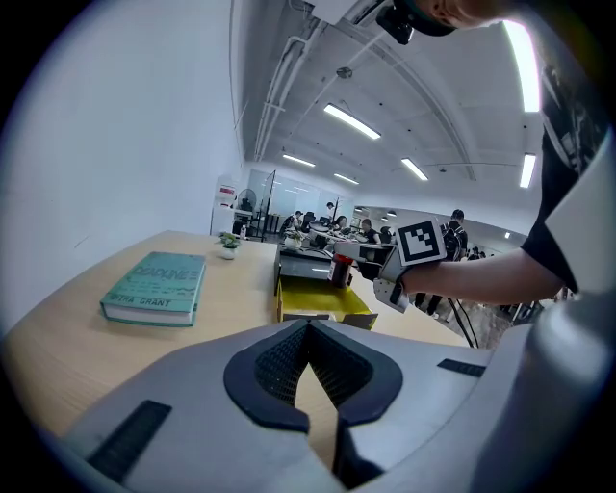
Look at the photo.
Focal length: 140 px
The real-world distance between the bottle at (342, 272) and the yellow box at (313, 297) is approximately 14 cm.
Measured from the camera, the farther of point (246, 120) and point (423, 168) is point (423, 168).
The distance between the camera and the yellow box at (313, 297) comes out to 39 cm.
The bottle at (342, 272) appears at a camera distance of 30 cm.
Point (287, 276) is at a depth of 35 cm.
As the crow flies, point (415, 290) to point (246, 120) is 433 cm.
